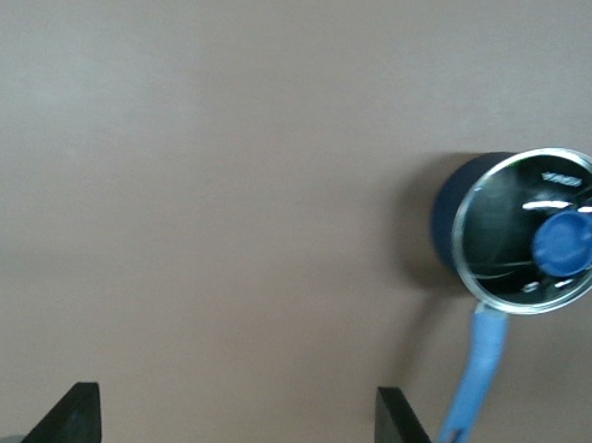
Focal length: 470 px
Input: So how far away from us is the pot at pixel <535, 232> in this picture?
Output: Estimated at 17.5 inches.
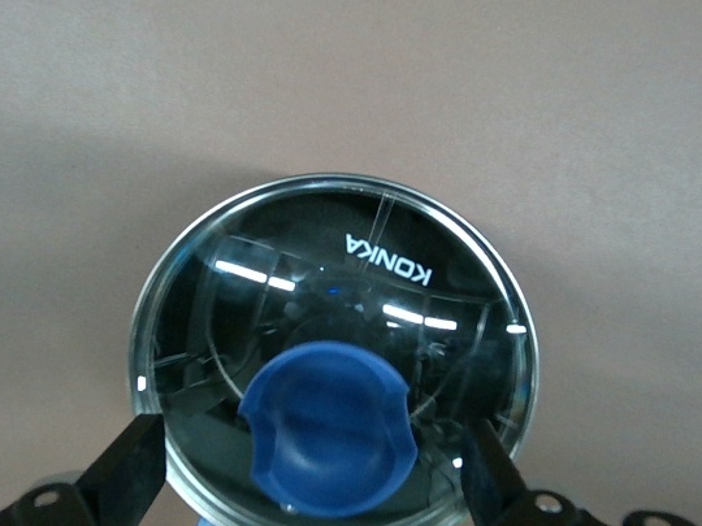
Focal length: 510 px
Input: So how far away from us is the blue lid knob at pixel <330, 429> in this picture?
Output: Estimated at 6.5 inches.
